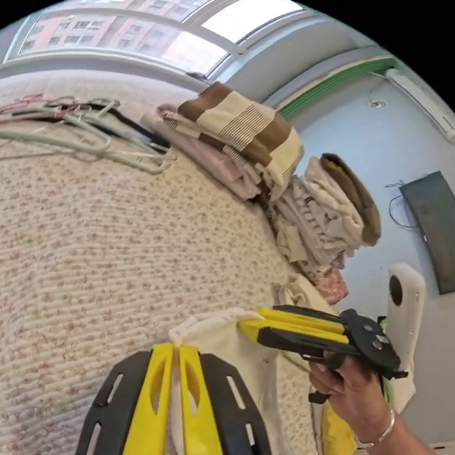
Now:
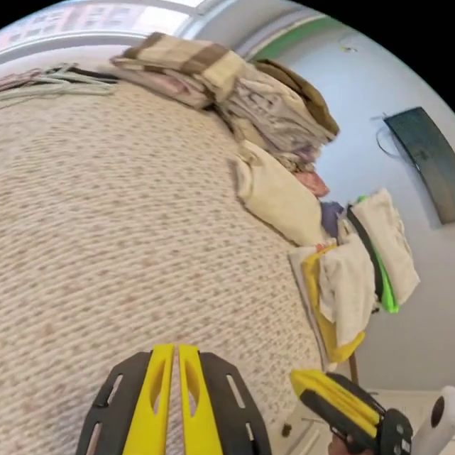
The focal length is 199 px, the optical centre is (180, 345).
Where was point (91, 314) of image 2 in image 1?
out of view
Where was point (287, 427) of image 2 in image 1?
out of view
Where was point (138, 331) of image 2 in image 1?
out of view
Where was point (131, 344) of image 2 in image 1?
out of view
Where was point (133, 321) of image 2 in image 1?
out of view
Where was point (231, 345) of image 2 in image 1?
out of view
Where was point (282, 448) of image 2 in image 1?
out of view
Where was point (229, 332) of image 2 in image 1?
out of view
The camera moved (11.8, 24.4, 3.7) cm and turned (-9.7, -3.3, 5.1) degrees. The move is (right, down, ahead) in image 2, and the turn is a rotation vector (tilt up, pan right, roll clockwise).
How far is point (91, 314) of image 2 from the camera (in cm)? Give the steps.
Match in image 1: out of view, so can't triangulate
Depth ≈ 24.9 cm
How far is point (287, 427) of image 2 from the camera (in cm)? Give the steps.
Match in image 1: out of view, so can't triangulate
Depth ≈ 133.0 cm
